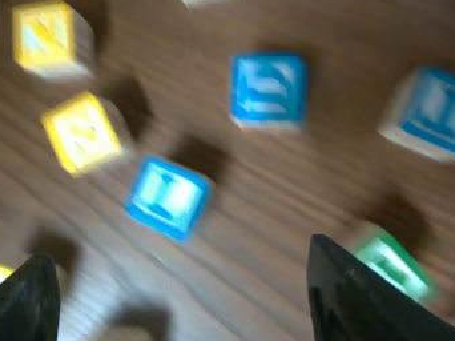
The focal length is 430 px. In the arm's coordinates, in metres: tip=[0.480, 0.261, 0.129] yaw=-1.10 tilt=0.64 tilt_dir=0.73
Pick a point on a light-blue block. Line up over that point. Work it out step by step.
Light-blue block: pixel (170, 191)
Where the gripper would land: (218, 237)
Offset right in the picture ≈ -0.019 m
Offset up in the picture ≈ 0.022 m
Picture right, in the arm's axes = (cos(yaw), sin(yaw)) = (cos(-1.10), sin(-1.10)) = (0.454, -0.891)
Picture up, in the arm's axes = (-sin(yaw), cos(yaw)) = (0.891, 0.454)
Move = offset right * picture right + offset up * picture up = -0.019 * (0.454, -0.891) + 0.022 * (0.891, 0.454) = (0.011, 0.027) m
New position = tip + move = (0.480, 0.261) + (0.011, 0.027) = (0.491, 0.288) m
Distance to move = sqrt(0.011^2 + 0.027^2) = 0.029 m
Lined up to begin with (within 0.02 m)? 0.029 >= 0.02, so no
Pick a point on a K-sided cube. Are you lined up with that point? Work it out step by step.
K-sided cube: pixel (441, 112)
Where the gripper would land: (218, 237)
Offset right in the picture ≈ 0.097 m
Offset up in the picture ≈ 0.055 m
Picture right, in the arm's axes = (cos(yaw), sin(yaw)) = (cos(-1.10), sin(-1.10)) = (0.454, -0.891)
Picture up, in the arm's axes = (-sin(yaw), cos(yaw)) = (0.891, 0.454)
Move = offset right * picture right + offset up * picture up = 0.097 * (0.454, -0.891) + 0.055 * (0.891, 0.454) = (0.093, -0.061) m
New position = tip + move = (0.480, 0.261) + (0.093, -0.061) = (0.573, 0.200) m
Distance to move = sqrt(0.093^2 + (-0.061)^2) = 0.111 m
Lined up (within 0.02 m)? 0.111 >= 0.02, so no
